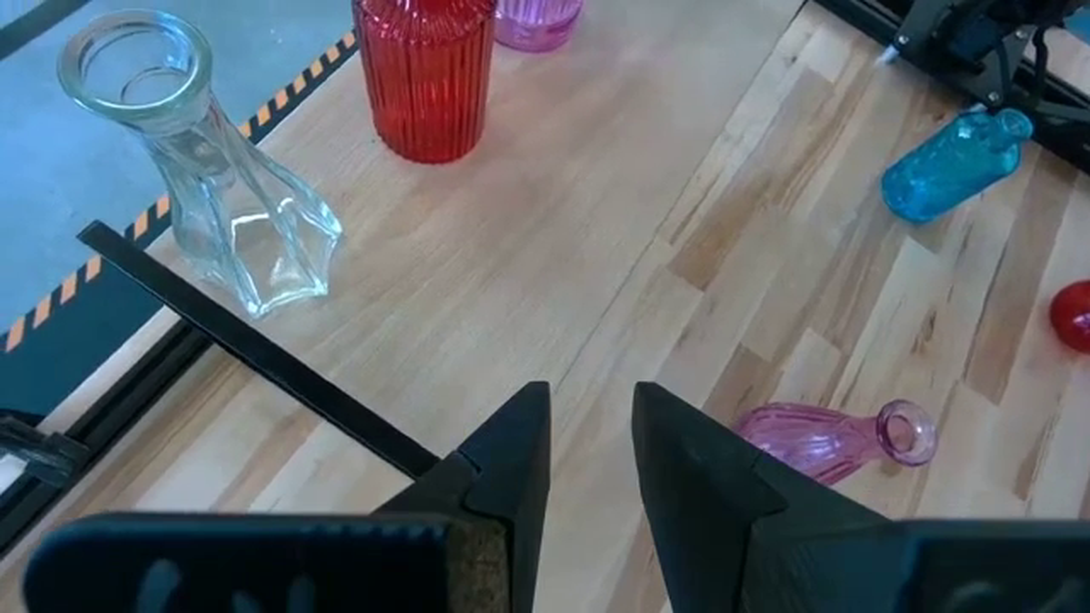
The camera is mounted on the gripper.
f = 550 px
Query: Measured from the camera, what are the coordinates of the black metal bar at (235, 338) along x right, y down, z forward? Please use mm.
Result: -126, 11, 221
